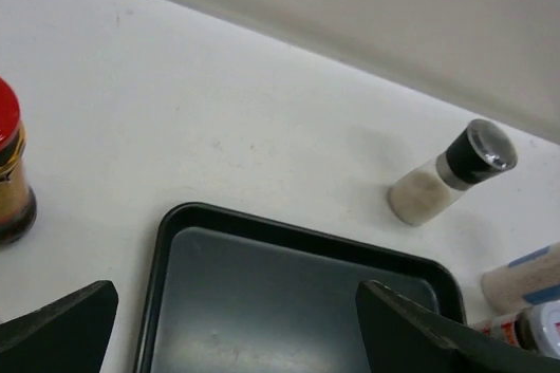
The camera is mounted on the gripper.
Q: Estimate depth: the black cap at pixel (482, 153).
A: about 15.8 in
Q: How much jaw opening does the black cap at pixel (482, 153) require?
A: about 2.6 in
